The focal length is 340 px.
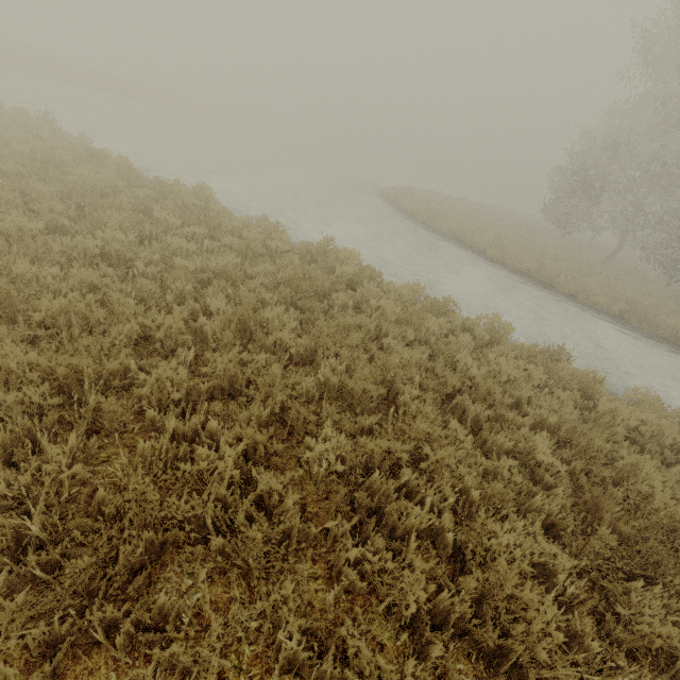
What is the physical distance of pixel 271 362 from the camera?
4.74 meters

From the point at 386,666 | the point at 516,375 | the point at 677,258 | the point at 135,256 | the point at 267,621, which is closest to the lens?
the point at 386,666

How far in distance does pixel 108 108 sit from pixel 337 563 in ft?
103

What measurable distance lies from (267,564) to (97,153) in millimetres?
12268

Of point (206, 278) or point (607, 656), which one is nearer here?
point (607, 656)

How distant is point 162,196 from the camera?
8789 millimetres

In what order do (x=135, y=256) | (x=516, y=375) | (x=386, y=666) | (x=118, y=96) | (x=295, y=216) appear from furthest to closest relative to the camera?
(x=118, y=96)
(x=295, y=216)
(x=135, y=256)
(x=516, y=375)
(x=386, y=666)

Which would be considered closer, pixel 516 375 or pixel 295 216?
pixel 516 375

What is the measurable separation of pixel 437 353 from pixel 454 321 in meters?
2.12

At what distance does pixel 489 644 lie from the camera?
8.11ft

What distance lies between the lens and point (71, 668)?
6.81 feet

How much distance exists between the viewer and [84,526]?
270 cm

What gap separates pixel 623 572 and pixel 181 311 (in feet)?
21.1

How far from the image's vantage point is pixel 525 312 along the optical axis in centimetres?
1088

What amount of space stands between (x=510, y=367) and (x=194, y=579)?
5208 millimetres

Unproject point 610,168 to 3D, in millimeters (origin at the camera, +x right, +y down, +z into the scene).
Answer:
(14626, -9282, 18391)

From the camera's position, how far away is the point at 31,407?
307 centimetres

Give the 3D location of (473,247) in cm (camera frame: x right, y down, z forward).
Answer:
(637, -444, 1623)

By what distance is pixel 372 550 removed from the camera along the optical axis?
2.97 meters

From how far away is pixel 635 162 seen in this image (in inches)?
829

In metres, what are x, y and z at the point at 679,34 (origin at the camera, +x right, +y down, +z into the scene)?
(17.63, -15.86, 17.66)

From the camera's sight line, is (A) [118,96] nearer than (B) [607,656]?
No

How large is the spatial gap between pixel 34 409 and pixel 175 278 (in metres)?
2.94
